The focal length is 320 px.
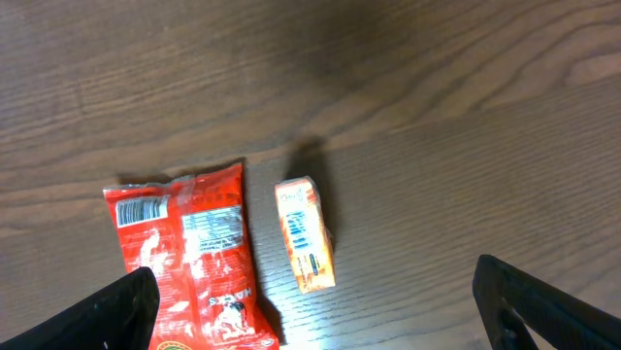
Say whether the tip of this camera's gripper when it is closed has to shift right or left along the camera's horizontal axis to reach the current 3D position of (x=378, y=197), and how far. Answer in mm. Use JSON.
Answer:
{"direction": "right", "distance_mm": 59}

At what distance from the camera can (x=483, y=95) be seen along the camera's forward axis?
0.838 feet

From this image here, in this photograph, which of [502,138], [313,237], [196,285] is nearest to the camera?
[313,237]

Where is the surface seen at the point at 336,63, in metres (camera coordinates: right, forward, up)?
(0.023, 0.259, 0.090)

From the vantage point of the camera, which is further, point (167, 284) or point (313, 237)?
point (167, 284)

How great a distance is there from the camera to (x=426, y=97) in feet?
0.843

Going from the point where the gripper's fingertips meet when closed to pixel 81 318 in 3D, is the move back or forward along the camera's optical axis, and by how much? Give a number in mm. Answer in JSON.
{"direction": "back", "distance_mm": 29}

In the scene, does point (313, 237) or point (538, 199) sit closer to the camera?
point (313, 237)

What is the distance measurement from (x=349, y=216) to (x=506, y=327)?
178 mm

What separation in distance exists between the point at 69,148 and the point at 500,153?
36.1cm

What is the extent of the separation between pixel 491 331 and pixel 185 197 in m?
0.210

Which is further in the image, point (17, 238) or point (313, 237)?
point (17, 238)

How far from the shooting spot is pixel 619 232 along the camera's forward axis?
0.252 metres

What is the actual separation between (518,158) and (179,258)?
27.8 centimetres

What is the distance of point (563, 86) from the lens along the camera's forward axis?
9.98 inches

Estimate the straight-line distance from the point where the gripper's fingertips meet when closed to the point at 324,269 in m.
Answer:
0.120

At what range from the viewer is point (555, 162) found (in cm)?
25.4

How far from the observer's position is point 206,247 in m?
0.233

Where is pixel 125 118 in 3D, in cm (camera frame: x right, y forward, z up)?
(-15.4, 26.4, 4.7)

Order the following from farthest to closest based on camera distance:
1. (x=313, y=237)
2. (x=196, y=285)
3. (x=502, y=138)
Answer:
(x=502, y=138) > (x=196, y=285) > (x=313, y=237)

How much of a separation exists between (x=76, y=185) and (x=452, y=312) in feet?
1.094

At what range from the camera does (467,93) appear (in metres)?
0.256

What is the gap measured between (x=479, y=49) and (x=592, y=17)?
92 mm

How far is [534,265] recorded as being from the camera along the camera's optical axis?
0.255m

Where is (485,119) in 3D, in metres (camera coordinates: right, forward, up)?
(0.145, 0.255, 0.045)

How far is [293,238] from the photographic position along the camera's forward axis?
209mm

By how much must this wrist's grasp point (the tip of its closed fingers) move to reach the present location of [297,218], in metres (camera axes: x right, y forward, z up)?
(-0.007, 0.113, 0.006)
